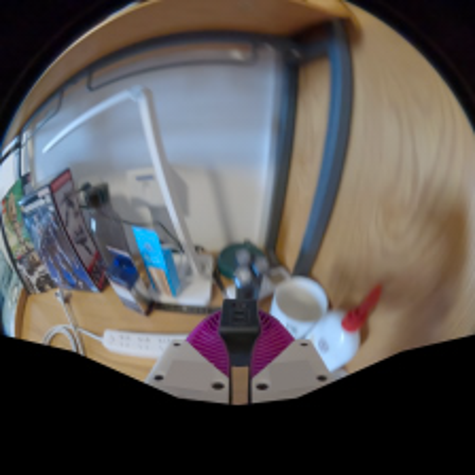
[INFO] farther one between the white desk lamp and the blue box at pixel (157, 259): the white desk lamp
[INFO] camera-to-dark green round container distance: 43 centimetres
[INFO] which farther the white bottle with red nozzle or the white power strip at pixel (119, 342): the white power strip
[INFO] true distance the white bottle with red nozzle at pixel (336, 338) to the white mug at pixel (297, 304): 11 centimetres
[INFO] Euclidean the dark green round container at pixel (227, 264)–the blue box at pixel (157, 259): 18 centimetres
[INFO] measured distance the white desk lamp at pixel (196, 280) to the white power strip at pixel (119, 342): 22 centimetres
